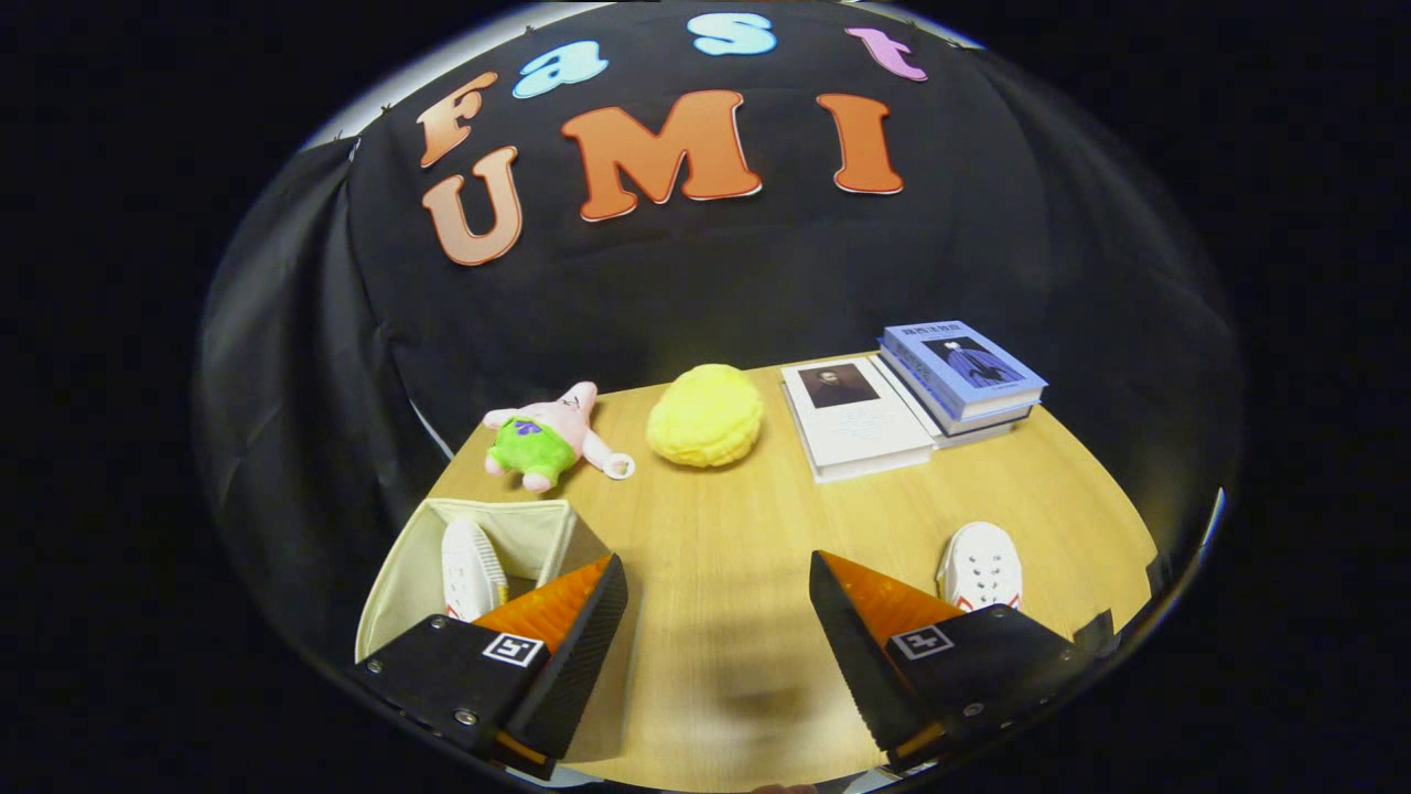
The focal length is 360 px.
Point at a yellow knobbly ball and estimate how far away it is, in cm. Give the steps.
Position in the image: (706, 416)
Edge pixels: (650, 411), (763, 420)
Apparent size = sqrt((763 - 650)**2 + (420 - 411)**2) = 113 px
Actual size ~ 14.2 cm
Distance = focal length * actual size / apparent size = 360 * 14.2 / 113 = 45.2 cm
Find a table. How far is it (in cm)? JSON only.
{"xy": [717, 518], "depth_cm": 39.3}
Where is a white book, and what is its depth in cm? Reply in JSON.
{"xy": [854, 417], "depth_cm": 46.0}
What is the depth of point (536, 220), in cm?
57.3
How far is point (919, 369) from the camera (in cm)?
45.2
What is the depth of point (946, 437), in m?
0.398
